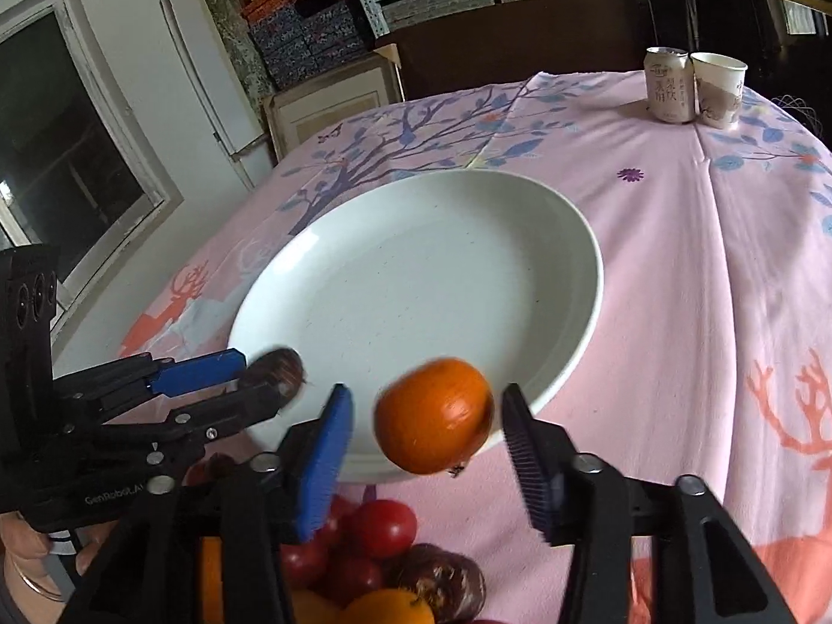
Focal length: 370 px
Judging by the image, how wide do you think the orange at column 433, row 417 is in millimeters? about 36 mm
Which lies at the greater depth: the white plate or the can? the can
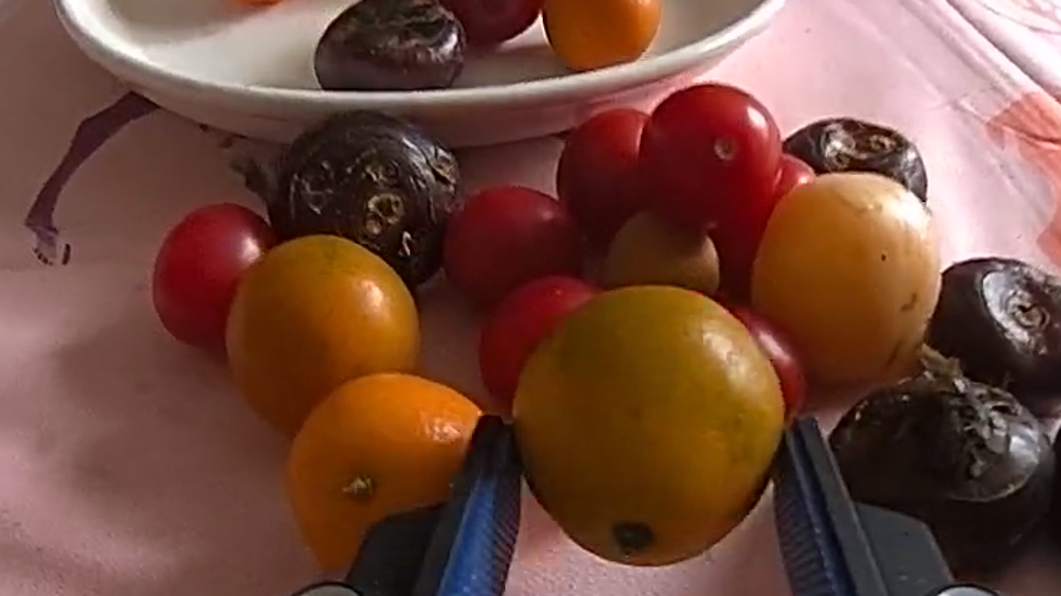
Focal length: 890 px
Judging by the image, how wide do you think the yellow fruit at column 644, row 410 is in millimeters? about 35 mm
Which lies at the greater depth: the yellow fruit at column 644, row 410 or the white plate? the white plate
